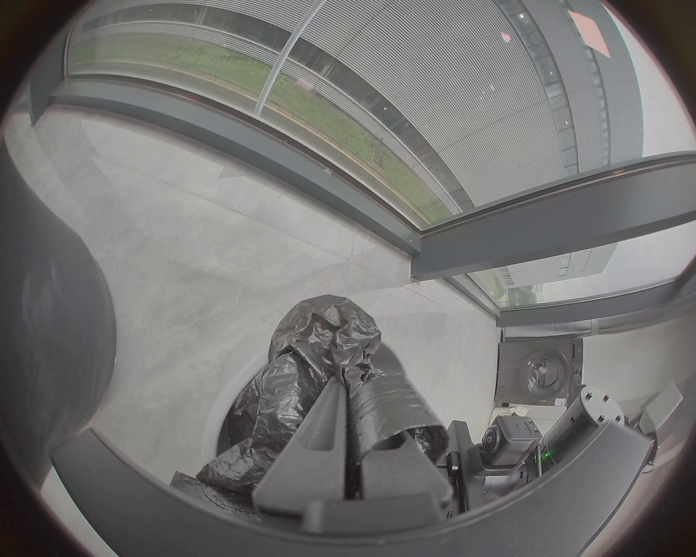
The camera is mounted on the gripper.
depth of the surface at 439,239
[millimetres] Roughly is fine.
Answer: 580 mm
depth of the surface at 388,289
[millimetres] Roughly is fine.
Answer: 557 mm
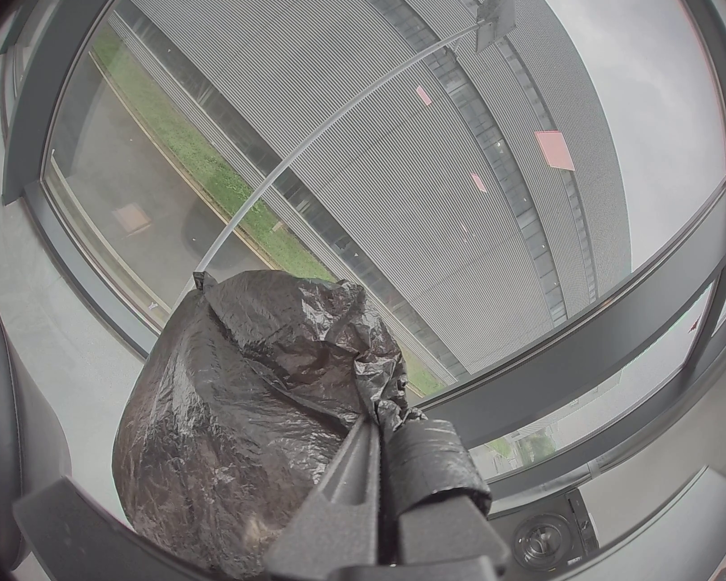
depth of the surface at 497,487
[millimetres] Roughly is fine.
Answer: 1109 mm
depth of the surface at 469,399
[millimetres] Roughly is fine.
Answer: 579 mm
